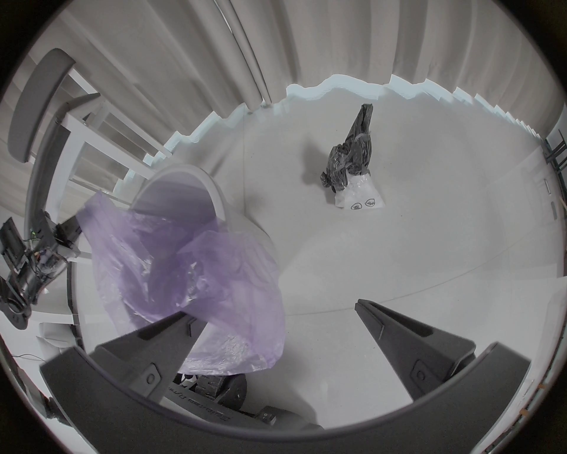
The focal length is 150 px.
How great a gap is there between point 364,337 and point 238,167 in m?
0.557

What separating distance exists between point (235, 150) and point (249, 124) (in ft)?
0.419

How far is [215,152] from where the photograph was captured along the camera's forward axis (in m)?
0.496

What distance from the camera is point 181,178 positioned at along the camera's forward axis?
17.2cm

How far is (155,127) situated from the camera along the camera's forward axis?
1.652ft

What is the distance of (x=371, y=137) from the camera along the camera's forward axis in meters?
0.364

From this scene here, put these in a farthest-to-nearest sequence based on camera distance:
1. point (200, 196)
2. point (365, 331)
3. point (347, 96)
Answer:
point (347, 96)
point (365, 331)
point (200, 196)

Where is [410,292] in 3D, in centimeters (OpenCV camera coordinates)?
(27.8, 14.0, 25.7)

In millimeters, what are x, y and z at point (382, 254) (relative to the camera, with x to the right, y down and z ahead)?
(216, 58, 293)

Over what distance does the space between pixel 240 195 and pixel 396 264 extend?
42.6 cm

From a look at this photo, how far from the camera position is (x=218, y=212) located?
126 mm

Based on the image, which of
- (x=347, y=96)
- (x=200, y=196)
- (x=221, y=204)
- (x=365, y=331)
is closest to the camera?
(x=221, y=204)

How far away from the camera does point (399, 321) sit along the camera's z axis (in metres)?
0.054

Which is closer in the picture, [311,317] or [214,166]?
[311,317]

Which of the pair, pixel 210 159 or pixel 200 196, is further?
pixel 210 159

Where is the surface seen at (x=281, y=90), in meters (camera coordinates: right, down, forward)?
(-0.004, -0.467, 0.412)

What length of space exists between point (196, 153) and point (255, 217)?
40.5 centimetres

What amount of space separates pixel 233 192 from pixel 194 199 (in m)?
0.210

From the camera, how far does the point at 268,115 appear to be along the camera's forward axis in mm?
483

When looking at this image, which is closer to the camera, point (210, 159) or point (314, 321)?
point (314, 321)

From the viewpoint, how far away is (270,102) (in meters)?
0.448

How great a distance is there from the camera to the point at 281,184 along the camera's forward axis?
0.394m

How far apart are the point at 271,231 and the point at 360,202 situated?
212 mm
